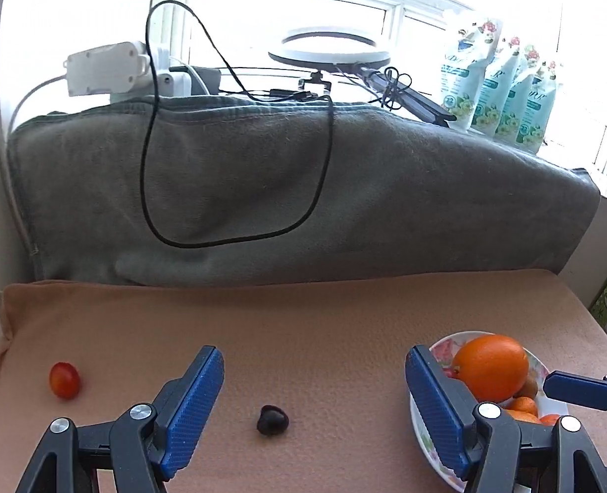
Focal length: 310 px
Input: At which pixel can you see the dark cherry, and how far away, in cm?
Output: [272, 420], 19.9 cm
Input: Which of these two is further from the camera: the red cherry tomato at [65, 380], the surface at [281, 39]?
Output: The surface at [281, 39] is deeper.
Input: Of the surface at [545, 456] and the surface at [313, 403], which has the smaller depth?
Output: It's the surface at [545, 456].
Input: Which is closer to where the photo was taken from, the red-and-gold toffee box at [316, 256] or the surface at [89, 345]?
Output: The camera can't see the red-and-gold toffee box from here.
